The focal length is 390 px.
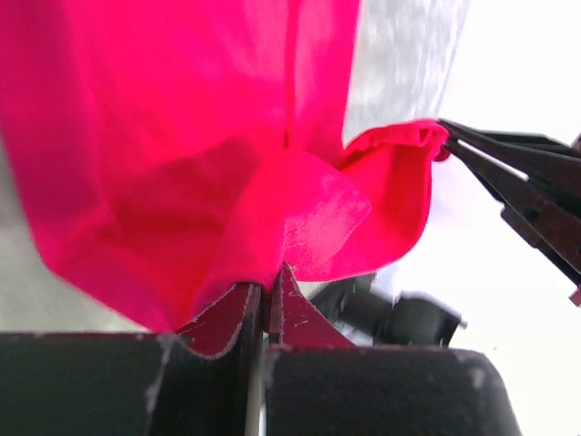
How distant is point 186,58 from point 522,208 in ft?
0.649

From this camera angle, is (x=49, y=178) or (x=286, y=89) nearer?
(x=49, y=178)

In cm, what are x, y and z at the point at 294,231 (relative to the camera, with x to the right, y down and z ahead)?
(0.2, 0.6, 16.6)

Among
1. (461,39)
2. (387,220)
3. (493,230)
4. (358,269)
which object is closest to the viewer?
(358,269)

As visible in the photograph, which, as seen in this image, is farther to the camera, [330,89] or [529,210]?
[330,89]

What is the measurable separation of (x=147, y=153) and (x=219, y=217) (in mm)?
65

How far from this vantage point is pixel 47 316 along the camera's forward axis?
0.185 m

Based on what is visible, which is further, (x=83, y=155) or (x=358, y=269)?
(x=358, y=269)

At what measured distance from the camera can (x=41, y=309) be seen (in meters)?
0.181

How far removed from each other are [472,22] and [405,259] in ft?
1.445

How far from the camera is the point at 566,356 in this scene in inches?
26.02

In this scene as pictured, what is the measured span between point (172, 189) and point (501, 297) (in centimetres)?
69.0

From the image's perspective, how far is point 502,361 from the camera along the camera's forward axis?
0.712m

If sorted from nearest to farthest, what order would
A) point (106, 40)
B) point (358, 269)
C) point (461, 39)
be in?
1. point (106, 40)
2. point (358, 269)
3. point (461, 39)

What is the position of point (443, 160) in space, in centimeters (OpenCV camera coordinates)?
(9.9, -3.7, 25.0)

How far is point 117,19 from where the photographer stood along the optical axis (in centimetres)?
15.8

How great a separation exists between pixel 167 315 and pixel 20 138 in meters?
0.098

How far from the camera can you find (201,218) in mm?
235

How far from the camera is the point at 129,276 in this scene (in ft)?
0.614

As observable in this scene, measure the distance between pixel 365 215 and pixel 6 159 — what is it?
0.168 metres

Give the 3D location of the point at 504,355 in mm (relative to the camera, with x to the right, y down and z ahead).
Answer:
(401, 258, 711)

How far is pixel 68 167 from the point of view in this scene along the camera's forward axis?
16.5 centimetres

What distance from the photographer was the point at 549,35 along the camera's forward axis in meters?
0.539
